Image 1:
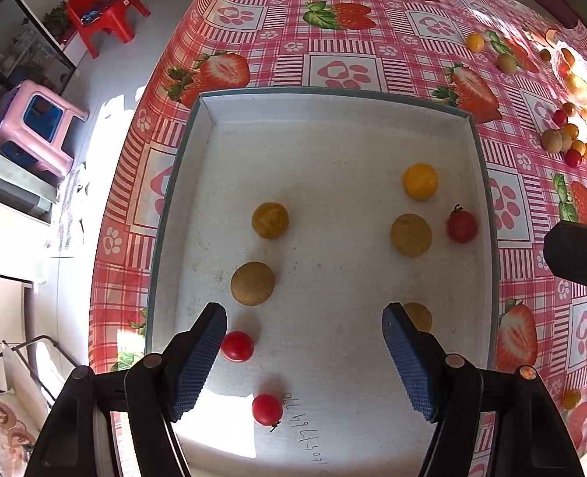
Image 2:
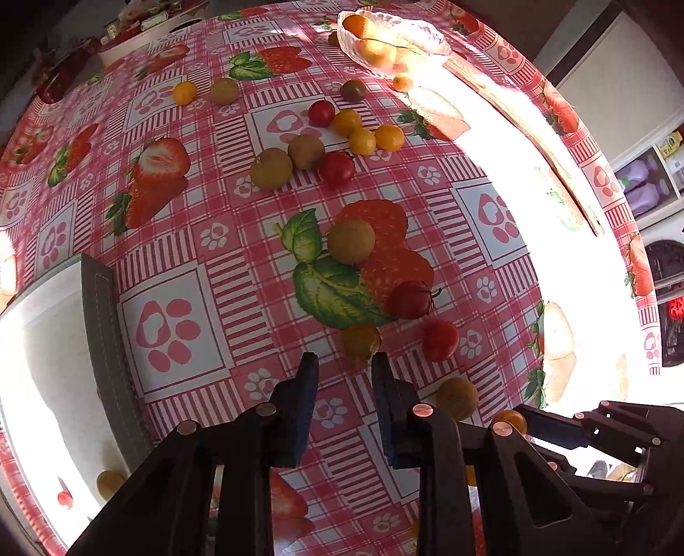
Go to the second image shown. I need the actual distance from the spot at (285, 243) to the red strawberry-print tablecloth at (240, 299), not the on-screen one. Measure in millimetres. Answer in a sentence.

The Euclidean distance from the spot at (285, 243) to the red strawberry-print tablecloth at (240, 299) measures 42 millimetres.

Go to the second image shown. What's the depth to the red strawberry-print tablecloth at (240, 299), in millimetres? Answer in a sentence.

Seen from the camera, the red strawberry-print tablecloth at (240, 299) lies at a depth of 141 millimetres.

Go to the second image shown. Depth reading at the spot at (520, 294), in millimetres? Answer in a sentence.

The estimated depth of the spot at (520, 294) from the camera is 168 millimetres.

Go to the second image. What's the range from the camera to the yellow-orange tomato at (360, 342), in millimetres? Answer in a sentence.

The range from the camera to the yellow-orange tomato at (360, 342) is 137 millimetres.

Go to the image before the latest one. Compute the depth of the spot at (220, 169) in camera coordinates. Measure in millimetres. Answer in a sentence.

The distance between the camera and the spot at (220, 169) comes out to 192 millimetres.

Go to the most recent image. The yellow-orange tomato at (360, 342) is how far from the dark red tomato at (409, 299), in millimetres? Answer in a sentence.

The dark red tomato at (409, 299) and the yellow-orange tomato at (360, 342) are 35 millimetres apart.

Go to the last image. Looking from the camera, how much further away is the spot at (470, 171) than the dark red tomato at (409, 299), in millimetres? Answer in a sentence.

From the camera, the spot at (470, 171) is more distant than the dark red tomato at (409, 299) by 46 millimetres.

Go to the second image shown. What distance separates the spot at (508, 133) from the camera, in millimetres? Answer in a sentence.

Judging by eye, the spot at (508, 133) is 211 millimetres from the camera.

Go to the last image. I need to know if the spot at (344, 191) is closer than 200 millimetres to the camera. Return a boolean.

True

